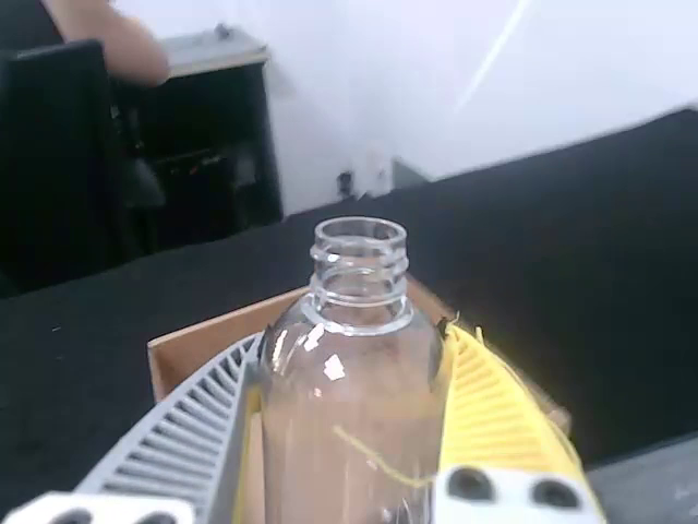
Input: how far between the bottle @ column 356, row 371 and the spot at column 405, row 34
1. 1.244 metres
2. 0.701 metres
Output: 1
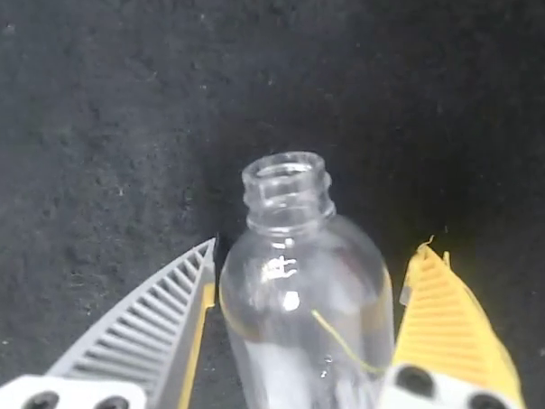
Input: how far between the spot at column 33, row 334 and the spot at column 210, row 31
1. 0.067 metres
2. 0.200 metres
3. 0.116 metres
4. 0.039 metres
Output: 3
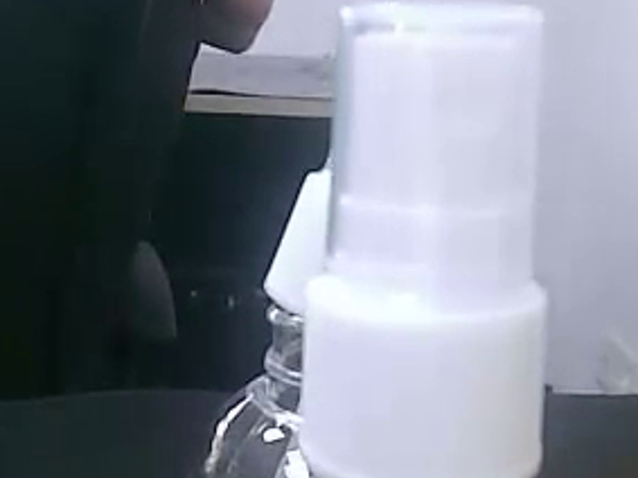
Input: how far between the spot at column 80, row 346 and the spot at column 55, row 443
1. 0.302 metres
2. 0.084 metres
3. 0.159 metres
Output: 1
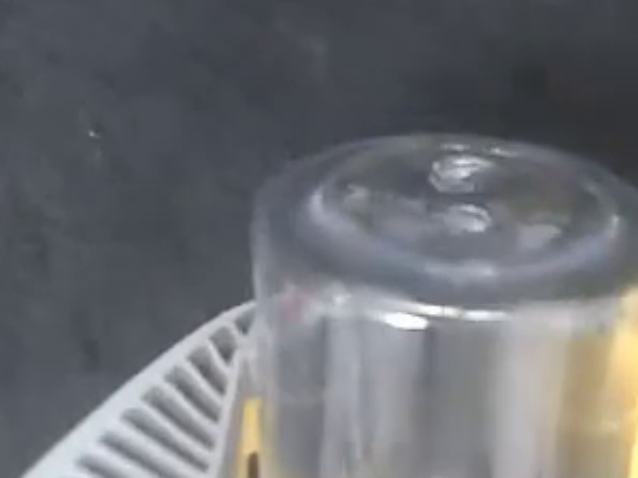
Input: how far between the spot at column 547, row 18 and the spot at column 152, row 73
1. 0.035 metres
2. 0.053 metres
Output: 2
